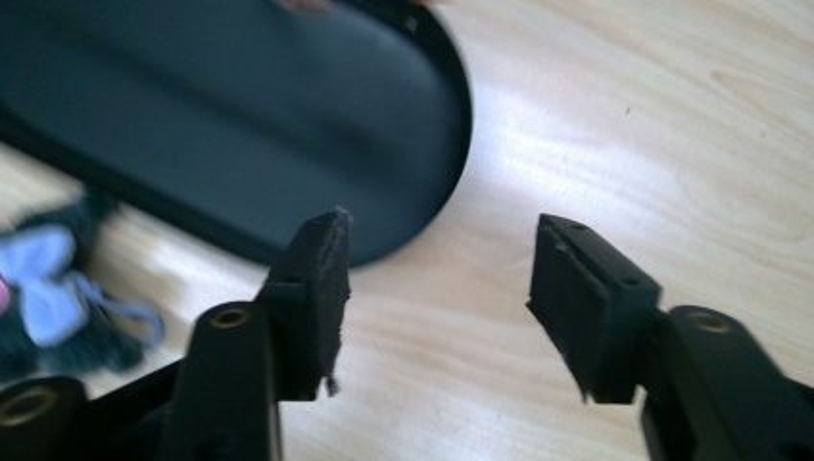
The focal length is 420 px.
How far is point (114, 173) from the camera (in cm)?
21.9
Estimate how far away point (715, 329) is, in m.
0.066
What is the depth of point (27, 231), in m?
0.194
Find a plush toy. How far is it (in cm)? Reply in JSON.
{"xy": [60, 339], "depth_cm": 18.1}
